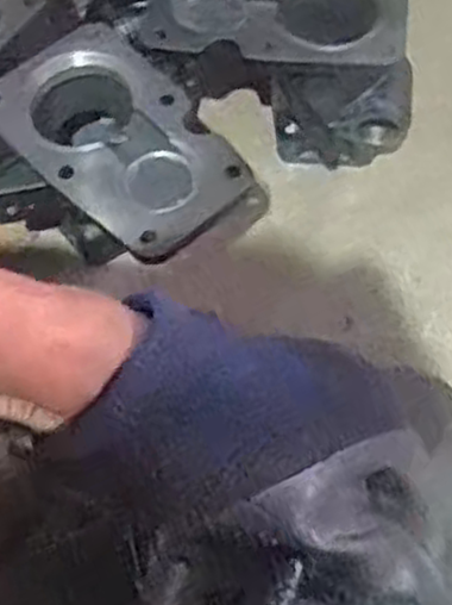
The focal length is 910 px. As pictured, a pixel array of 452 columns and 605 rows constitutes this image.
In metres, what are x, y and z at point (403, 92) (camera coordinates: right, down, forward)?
(0.131, -0.155, 0.657)

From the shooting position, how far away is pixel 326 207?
2.283 feet

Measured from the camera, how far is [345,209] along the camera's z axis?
2.274 ft

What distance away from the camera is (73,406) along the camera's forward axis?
0.274 meters

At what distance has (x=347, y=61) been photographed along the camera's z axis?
0.612 m

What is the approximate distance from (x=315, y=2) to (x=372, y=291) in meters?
0.214

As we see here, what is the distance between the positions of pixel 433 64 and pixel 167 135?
28.3 cm

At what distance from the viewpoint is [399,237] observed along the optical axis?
684 mm

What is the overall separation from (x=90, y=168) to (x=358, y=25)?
0.216 m

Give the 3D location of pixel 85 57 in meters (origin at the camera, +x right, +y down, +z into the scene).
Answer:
(-0.100, -0.173, 0.632)

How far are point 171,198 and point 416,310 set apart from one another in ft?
0.670

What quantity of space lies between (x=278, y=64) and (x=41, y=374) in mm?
406

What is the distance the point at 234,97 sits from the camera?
2.465ft

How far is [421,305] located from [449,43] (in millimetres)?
253

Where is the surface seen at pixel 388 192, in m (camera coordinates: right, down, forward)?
(0.126, -0.085, 0.697)

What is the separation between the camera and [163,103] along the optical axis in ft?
2.000

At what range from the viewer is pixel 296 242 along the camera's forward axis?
0.687 m

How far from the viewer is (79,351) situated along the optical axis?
0.883 feet
